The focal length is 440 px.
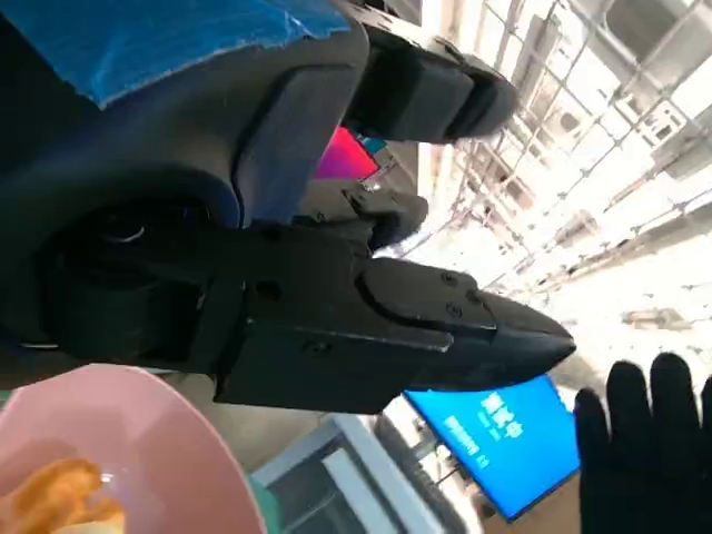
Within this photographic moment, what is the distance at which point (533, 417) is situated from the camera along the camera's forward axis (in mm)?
1145

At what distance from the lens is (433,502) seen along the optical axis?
105.8 centimetres

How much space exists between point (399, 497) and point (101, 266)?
1.065 meters

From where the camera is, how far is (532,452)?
1.111 m

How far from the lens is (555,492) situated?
1069mm

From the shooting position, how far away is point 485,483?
1.080 meters

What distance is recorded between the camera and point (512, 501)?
1.062 m

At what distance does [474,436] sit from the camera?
1123mm

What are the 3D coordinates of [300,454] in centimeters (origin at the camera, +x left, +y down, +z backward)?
(12.9, 44.3, -104.4)

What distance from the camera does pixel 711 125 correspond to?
2518 millimetres

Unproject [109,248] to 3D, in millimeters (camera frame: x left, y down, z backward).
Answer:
(32, -3, -56)

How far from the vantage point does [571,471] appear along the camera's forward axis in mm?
1093

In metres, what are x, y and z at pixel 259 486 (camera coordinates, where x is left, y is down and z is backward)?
(0.117, 0.269, -0.537)
